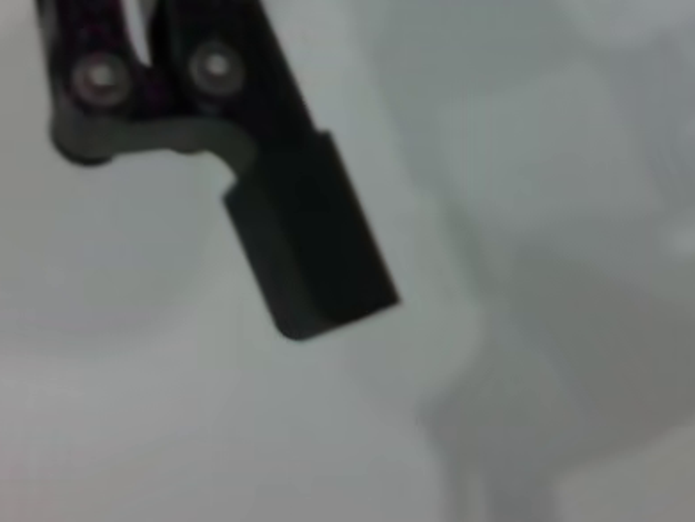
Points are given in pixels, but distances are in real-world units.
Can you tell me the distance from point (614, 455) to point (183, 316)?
112mm

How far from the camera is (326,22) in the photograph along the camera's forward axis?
34.0 cm

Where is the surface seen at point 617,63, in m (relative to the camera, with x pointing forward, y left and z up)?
(0.323, -0.082, 0.060)

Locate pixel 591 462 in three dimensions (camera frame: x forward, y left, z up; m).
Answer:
(0.246, -0.057, -0.047)

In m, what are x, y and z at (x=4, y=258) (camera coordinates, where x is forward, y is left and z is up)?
(0.290, 0.088, 0.001)

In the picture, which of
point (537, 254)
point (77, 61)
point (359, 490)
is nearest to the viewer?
point (77, 61)

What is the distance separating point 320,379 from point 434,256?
47 mm

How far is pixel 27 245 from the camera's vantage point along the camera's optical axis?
0.292 meters

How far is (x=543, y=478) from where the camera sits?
0.245 meters

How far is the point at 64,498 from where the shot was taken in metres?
0.250

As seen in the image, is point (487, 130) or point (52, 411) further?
point (487, 130)

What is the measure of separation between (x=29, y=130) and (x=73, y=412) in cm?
9.4

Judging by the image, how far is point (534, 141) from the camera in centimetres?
30.6

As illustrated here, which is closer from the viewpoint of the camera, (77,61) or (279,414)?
(77,61)

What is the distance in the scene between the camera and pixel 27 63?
332 mm

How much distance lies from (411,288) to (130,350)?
72 mm

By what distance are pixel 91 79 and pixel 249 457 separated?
0.458 feet

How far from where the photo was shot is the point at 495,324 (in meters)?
0.270

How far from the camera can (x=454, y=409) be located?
0.257 m

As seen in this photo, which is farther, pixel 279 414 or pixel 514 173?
pixel 514 173

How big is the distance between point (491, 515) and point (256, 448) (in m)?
0.057

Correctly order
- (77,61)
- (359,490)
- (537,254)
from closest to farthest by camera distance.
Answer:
1. (77,61)
2. (359,490)
3. (537,254)

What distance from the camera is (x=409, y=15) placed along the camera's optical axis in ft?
1.116
